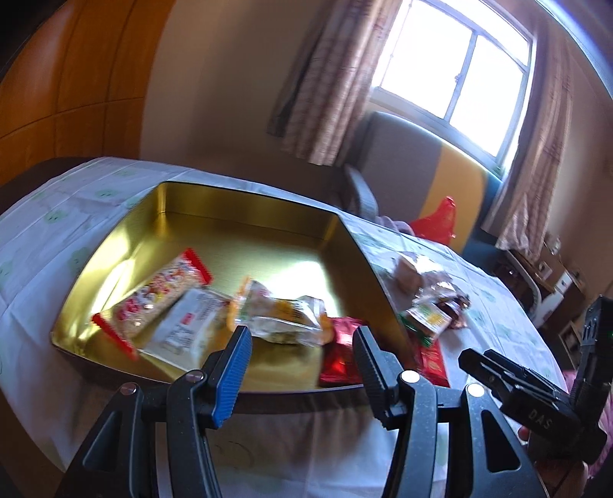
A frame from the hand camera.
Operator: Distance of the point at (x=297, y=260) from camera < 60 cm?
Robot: yes
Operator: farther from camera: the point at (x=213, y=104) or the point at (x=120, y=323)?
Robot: point at (x=213, y=104)
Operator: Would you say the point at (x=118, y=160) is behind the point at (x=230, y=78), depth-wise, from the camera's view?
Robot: no
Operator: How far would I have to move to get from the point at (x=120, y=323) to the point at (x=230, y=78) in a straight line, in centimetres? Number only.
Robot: 147.4
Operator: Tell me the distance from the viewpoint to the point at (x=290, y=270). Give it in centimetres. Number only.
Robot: 29.8
